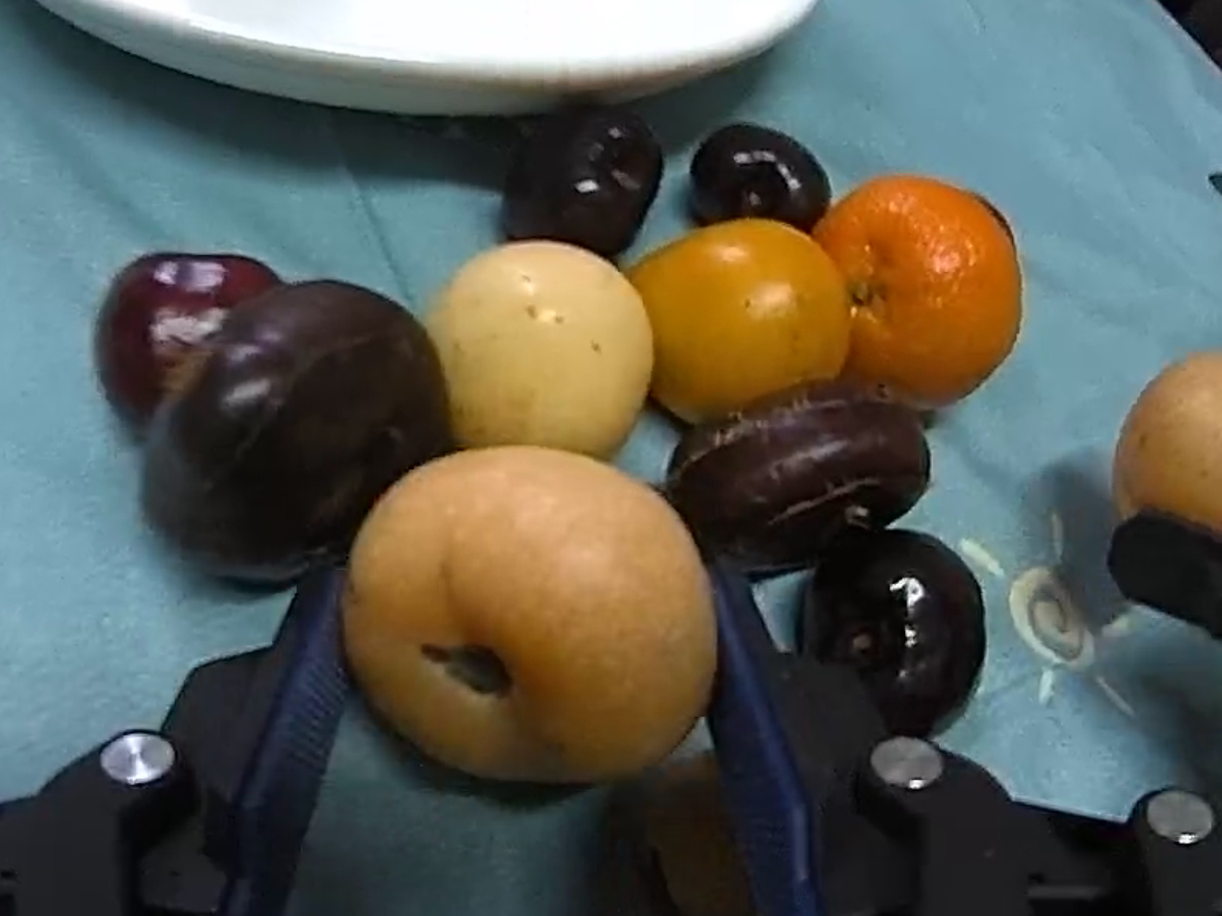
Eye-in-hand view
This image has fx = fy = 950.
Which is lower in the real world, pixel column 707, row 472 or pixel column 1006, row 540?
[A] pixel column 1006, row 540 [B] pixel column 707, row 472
[A]
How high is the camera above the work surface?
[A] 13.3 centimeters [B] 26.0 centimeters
[A]
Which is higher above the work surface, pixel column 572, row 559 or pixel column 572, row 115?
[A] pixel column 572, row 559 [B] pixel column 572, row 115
[A]
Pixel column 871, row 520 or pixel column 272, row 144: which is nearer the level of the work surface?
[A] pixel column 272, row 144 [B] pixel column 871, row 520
[A]
